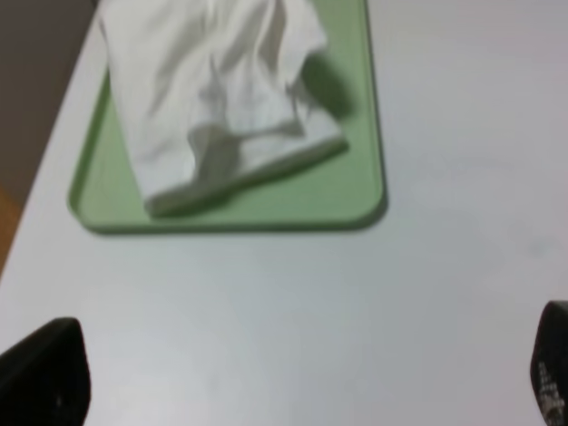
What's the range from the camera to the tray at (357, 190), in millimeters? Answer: That's 387 millimeters.
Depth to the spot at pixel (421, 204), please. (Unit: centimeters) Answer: 38.6 centimeters from the camera.
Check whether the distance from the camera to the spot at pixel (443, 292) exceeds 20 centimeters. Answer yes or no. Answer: yes
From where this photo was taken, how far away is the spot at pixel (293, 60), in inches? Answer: Maybe 14.7 inches.
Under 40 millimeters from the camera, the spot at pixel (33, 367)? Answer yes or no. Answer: no
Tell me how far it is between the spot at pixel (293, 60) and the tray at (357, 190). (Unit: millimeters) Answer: About 100 millimeters apart.
